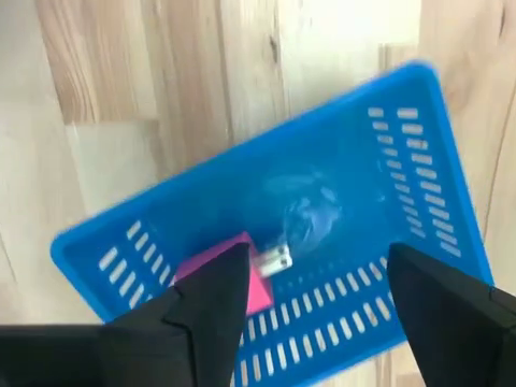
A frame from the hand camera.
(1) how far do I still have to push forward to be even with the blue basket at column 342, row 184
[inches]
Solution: Roughly 3.3 in.
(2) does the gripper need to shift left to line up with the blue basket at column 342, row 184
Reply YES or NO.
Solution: NO
